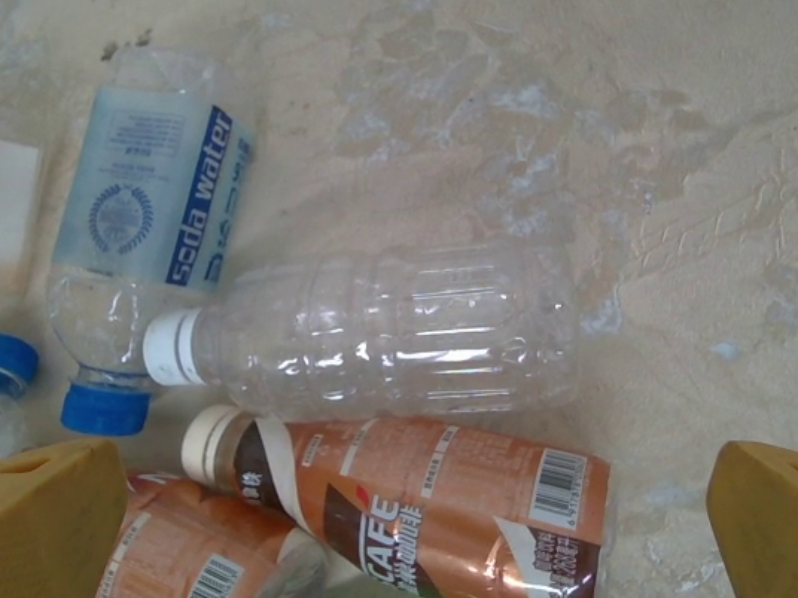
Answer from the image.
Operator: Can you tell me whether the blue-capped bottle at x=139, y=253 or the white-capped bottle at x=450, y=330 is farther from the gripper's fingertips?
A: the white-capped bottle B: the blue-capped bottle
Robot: B: the blue-capped bottle
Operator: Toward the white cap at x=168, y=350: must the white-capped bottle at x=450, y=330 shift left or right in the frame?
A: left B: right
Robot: A: left
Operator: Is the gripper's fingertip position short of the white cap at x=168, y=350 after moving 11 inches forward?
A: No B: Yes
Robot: A: No
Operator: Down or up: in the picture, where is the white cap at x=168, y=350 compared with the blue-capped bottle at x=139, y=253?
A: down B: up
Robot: A: down
